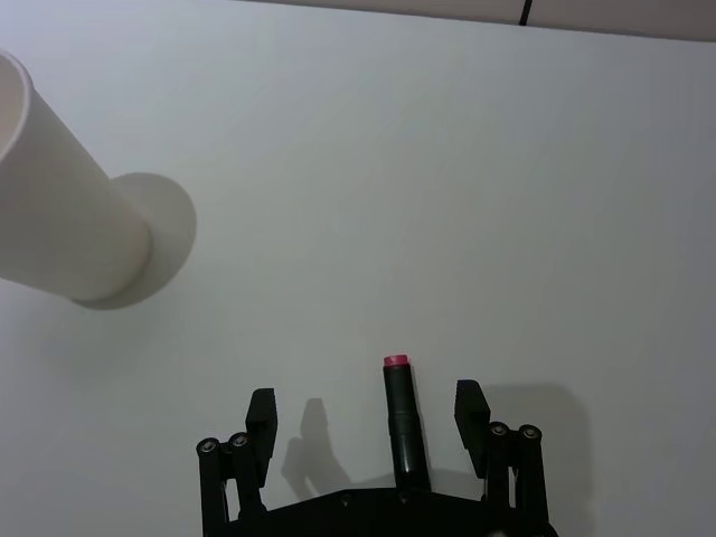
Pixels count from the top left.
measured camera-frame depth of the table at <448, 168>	11.3 inches
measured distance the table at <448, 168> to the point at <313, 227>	3.8 inches
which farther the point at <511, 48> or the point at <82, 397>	the point at <511, 48>
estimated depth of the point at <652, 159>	11.0 inches
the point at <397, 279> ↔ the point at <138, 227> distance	6.1 inches
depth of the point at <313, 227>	10.9 inches
